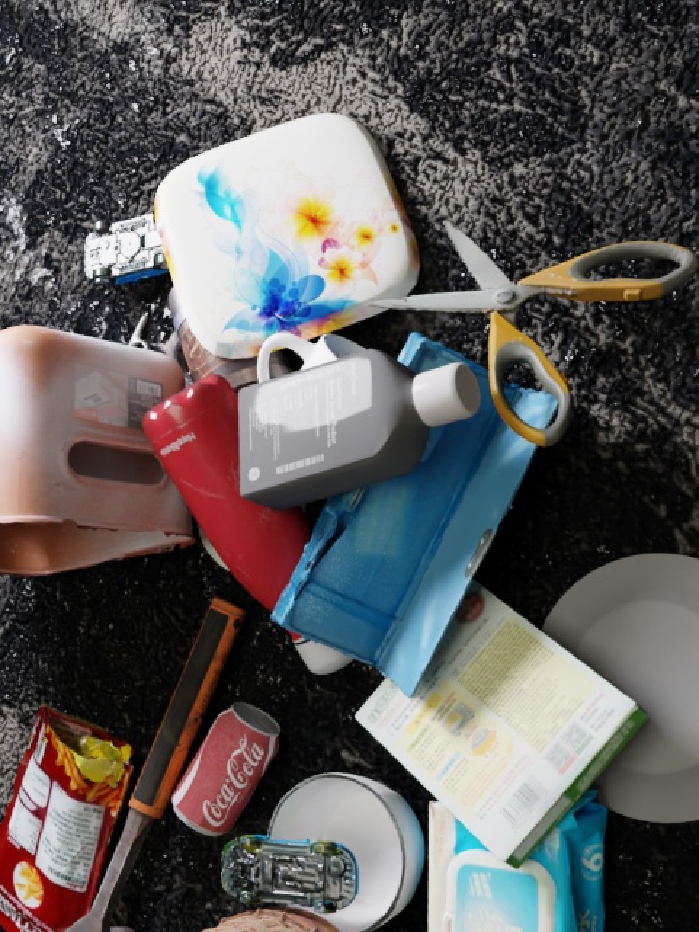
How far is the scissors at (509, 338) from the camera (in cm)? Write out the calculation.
Edges: (684, 246), (519, 436)
Physical size across the line of sight ~ 17.0 cm
Size in pixels = sqrt((684 - 519)**2 + (436 - 246)**2) = 252 px
Focal length ~ 1330 px
Distance = focal length * physical size / size in pixels = 1330 * 17.0 / 252 = 89.7 cm
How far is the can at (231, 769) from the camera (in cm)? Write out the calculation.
Edges: (260, 709), (191, 829)
Physical size across the line of sight ~ 10.8 cm
Size in pixels = sqrt((260 - 191)**2 + (829 - 709)**2) = 138 px
Distance = focal length * physical size / size in pixels = 1330 * 10.8 / 138 = 104.1 cm
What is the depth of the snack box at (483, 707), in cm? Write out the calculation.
Edges: (383, 681), (548, 831)
Physical size across the line of sight ~ 15.0 cm
Size in pixels = sqrt((548 - 383)**2 + (831 - 681)**2) = 223 px
Distance = focal length * physical size / size in pixels = 1330 * 15.0 / 223 = 89.5 cm
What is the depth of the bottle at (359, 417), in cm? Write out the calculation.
Edges: (239, 446), (476, 376)
Physical size across the line of sight ~ 16.7 cm
Size in pixels = sqrt((476 - 239)**2 + (446 - 376)**2) = 247 px
Distance = focal length * physical size / size in pixels = 1330 * 16.7 / 247 = 89.9 cm
